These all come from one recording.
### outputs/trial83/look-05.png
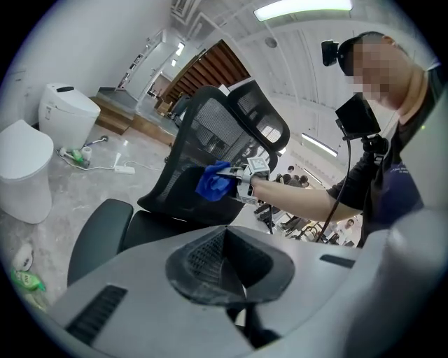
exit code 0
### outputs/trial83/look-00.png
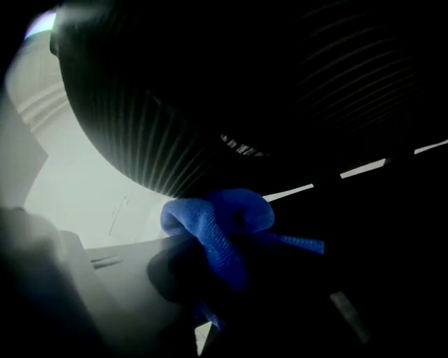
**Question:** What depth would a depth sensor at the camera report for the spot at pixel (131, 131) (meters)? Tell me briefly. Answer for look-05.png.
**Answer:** The camera is 1.46m from the spot at pixel (131, 131).

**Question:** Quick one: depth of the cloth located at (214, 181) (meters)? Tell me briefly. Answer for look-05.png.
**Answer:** Roughly 0.35m from the viewpoint.

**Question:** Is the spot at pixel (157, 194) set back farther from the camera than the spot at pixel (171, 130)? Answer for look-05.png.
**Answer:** No.

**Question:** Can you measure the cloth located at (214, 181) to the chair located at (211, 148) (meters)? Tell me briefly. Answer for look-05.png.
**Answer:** Close to 0.14m.

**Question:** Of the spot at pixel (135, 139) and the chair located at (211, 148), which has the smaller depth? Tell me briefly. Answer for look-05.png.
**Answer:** Going with the chair located at (211, 148).

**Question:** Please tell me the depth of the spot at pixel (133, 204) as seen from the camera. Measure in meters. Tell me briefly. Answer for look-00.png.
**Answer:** Somewhere near 0.80m.

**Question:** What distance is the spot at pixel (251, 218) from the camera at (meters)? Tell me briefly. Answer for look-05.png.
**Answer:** Maybe 2.28m.

